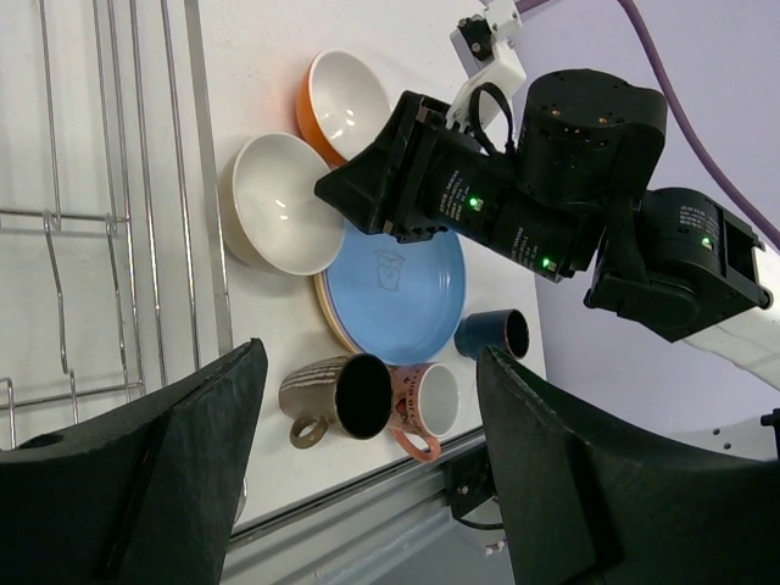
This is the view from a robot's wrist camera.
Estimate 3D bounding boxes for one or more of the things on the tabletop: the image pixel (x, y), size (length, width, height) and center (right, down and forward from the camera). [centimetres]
1. brown striped mug: [352, 395], [8.2, 6.7, 8.7], [-5.7, 8.7, 39.7] cm

